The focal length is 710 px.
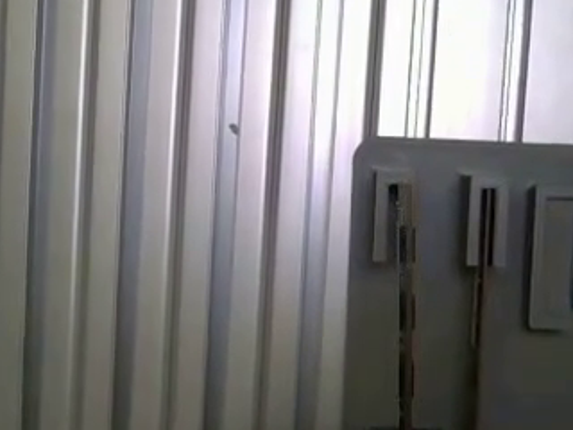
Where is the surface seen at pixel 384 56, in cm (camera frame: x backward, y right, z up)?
(-29.3, 4.1, 6.6)

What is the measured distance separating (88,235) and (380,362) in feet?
0.44

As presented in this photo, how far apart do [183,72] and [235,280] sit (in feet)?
0.29

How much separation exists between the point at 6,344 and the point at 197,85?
13.8 centimetres

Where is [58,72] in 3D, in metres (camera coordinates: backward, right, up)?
(-0.308, -0.095, 0.060)

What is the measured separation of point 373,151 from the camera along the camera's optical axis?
28.9 cm

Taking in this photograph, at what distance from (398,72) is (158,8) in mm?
104

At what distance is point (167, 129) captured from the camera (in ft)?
0.99

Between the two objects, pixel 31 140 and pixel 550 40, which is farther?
pixel 31 140

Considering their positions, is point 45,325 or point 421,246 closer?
point 421,246

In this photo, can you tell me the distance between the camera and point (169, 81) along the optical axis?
30.3 centimetres

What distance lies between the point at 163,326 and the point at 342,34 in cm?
14.4

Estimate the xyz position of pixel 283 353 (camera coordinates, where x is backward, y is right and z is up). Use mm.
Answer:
(-301, -1, -59)

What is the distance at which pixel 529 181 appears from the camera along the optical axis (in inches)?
11.03

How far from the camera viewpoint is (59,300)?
12.21 inches

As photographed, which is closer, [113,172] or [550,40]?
[550,40]

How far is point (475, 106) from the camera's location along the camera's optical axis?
289 mm

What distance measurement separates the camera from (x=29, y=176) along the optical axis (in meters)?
0.31

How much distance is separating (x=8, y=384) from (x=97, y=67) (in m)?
0.14

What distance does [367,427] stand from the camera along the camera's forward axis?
29.5 cm

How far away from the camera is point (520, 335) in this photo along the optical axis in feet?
0.93
